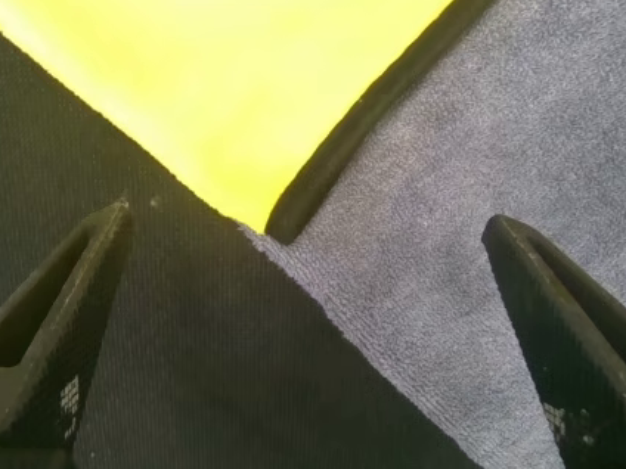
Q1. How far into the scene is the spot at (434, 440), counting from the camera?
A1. It's about 20.9 cm away.

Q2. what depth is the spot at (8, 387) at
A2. That's 6.7 cm.

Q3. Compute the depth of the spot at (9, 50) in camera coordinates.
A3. About 15.5 cm from the camera.

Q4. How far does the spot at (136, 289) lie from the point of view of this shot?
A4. Somewhere near 18.0 cm.

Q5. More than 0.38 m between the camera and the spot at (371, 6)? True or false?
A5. False.

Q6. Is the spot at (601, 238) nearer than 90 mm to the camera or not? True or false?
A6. False.

